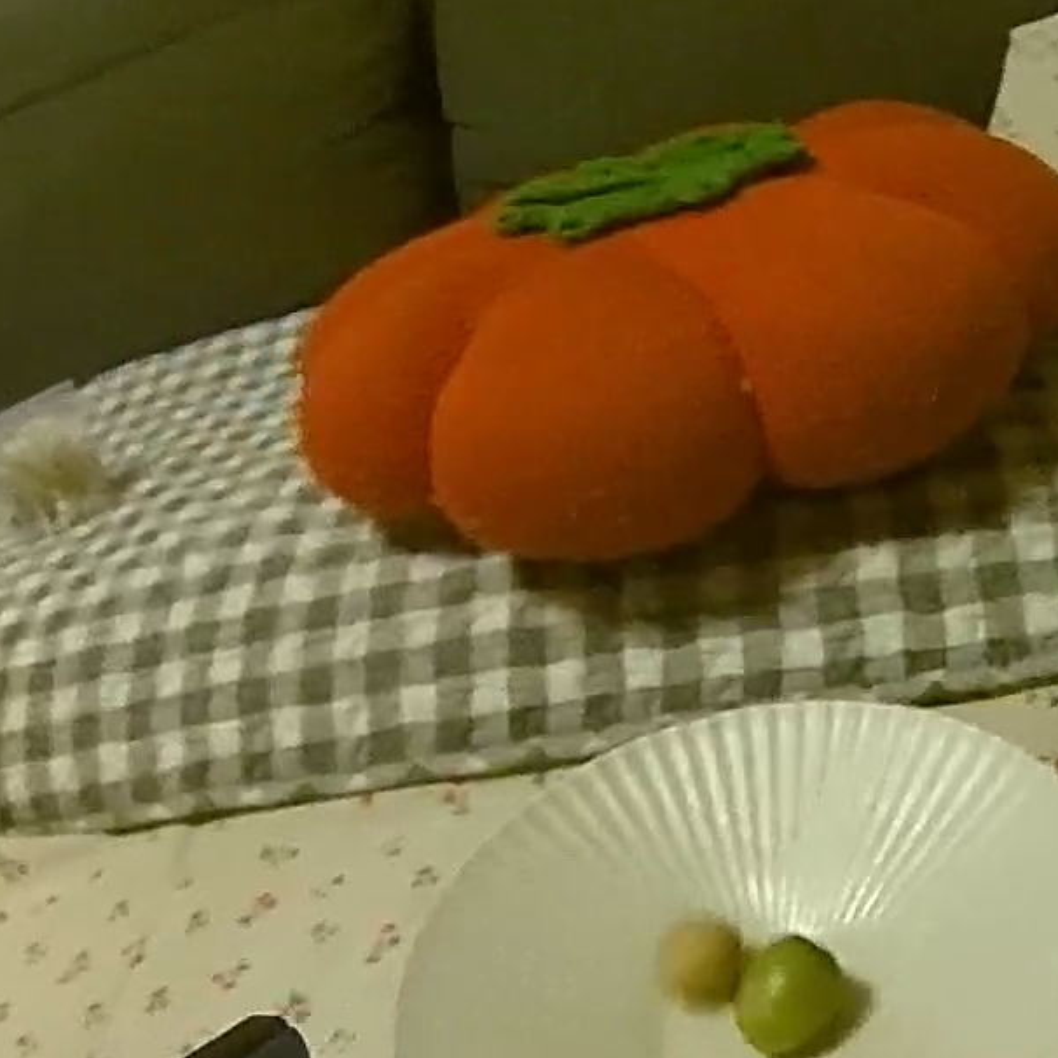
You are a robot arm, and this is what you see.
**Do you know how wide the green oval fruit @ (x=788, y=1001) is? Report lengths in mm.**
approximately 34 mm

**Order the grey checked blanket @ (x=215, y=646) and the orange pumpkin cushion @ (x=585, y=370) by distance to the camera: which is closest?**
the orange pumpkin cushion

